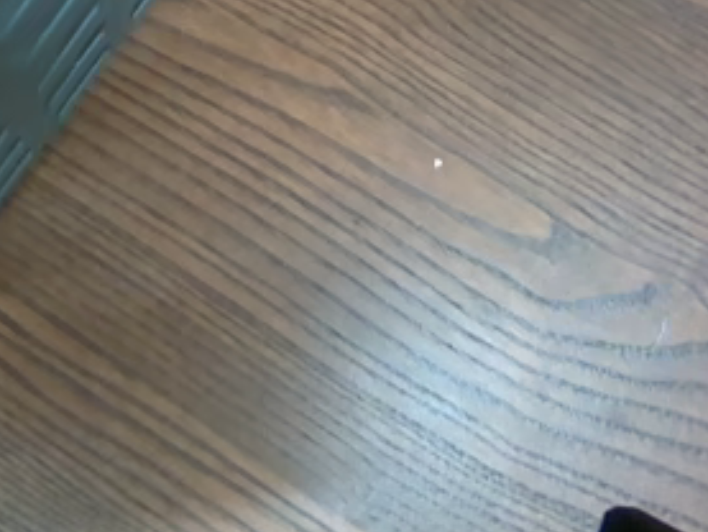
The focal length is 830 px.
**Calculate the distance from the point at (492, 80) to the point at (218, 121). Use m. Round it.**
0.09 meters

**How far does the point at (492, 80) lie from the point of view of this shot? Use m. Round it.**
0.30 meters

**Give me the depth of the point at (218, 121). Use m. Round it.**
0.28 meters

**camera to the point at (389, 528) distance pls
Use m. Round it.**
0.29 meters

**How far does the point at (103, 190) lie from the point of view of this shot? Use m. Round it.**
0.28 meters

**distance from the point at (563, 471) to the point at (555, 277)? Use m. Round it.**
0.06 meters

